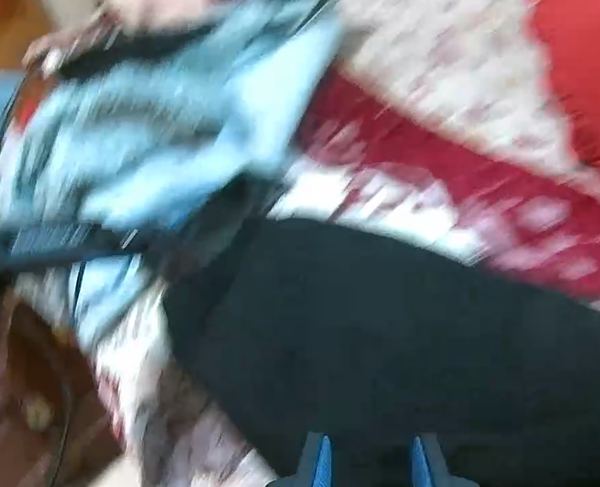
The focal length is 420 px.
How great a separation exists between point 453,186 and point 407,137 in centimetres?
12.5

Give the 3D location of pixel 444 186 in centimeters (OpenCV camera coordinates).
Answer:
(11.2, -4.8, 31.6)

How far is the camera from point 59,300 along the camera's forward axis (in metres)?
0.446

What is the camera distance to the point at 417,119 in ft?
1.411

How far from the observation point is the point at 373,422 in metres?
0.162

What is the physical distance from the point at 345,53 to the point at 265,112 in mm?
173

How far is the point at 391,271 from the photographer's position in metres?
0.215

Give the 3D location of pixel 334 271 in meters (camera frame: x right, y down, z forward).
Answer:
(0.019, 0.015, 0.230)

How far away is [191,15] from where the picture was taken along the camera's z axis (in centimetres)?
119.6

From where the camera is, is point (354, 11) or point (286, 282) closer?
point (286, 282)

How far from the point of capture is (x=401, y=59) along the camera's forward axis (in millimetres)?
542

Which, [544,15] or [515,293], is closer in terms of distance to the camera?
[515,293]

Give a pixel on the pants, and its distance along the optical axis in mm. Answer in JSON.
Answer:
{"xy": [429, 348], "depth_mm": 175}

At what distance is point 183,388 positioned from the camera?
0.259 meters

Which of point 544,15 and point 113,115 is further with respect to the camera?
point 113,115

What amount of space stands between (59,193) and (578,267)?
0.452m

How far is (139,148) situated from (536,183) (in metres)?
0.369

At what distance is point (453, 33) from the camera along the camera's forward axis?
506 millimetres
